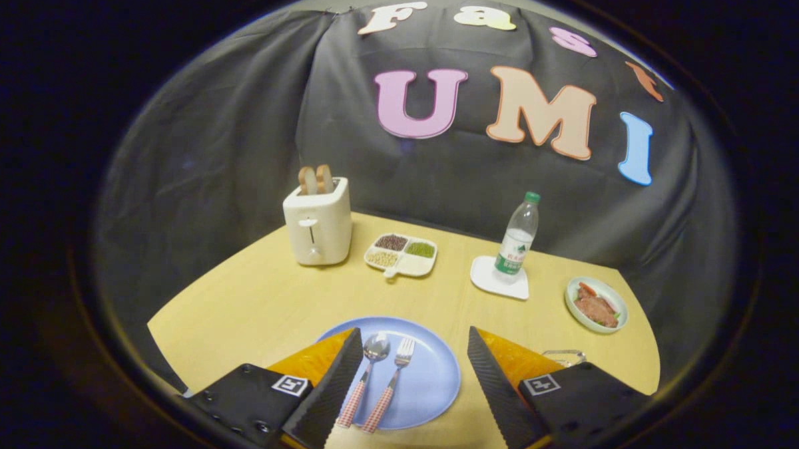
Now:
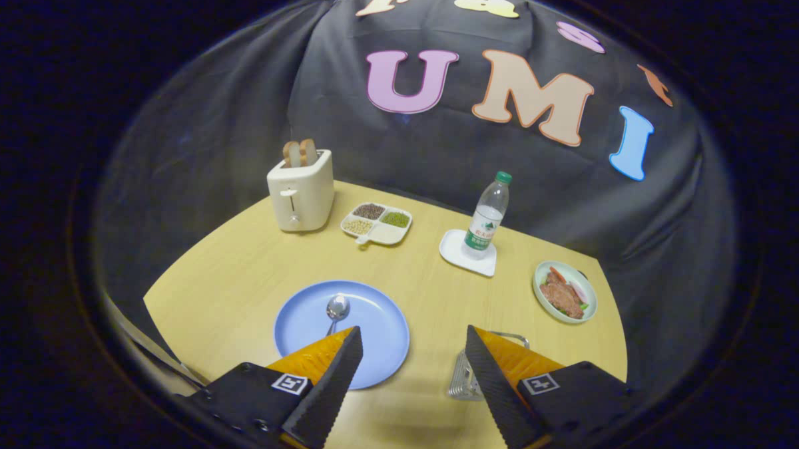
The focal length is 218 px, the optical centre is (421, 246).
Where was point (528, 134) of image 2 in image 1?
[541, 152]
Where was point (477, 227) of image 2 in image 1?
[509, 251]
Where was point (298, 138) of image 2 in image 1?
[312, 164]
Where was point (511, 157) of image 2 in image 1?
[527, 177]
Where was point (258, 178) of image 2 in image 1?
[270, 208]
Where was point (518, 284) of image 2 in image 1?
[552, 303]
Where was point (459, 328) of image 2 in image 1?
hidden
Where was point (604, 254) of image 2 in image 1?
[624, 263]
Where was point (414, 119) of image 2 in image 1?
[428, 144]
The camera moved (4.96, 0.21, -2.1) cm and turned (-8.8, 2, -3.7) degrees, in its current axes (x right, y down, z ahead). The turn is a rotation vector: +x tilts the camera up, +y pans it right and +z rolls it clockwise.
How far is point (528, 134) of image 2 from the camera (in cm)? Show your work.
Same point in image 1: (541, 152)
Lens distortion: too large to triangulate
Estimated depth ≈ 50.3 cm
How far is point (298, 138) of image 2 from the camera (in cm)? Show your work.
Same point in image 1: (312, 164)
Lens distortion: too large to triangulate
Estimated depth ≈ 70.8 cm
